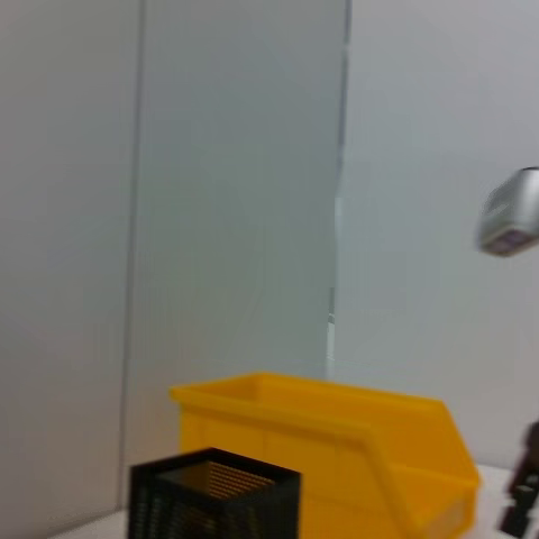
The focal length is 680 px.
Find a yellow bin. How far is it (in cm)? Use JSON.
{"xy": [382, 457], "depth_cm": 45.3}
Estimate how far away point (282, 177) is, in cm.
79.6
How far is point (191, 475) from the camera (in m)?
0.420
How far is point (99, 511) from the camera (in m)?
0.593
